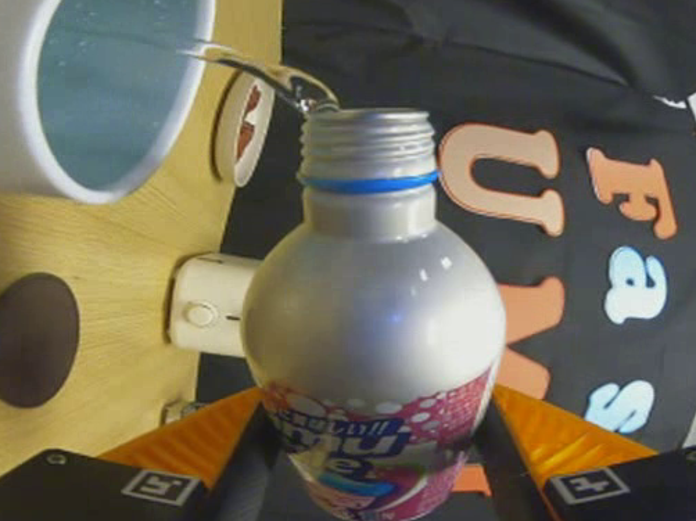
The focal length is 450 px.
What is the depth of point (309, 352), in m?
0.091
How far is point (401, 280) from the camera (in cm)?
9.2
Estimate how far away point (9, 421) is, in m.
0.162
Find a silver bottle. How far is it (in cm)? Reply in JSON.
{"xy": [375, 323], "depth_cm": 8.8}
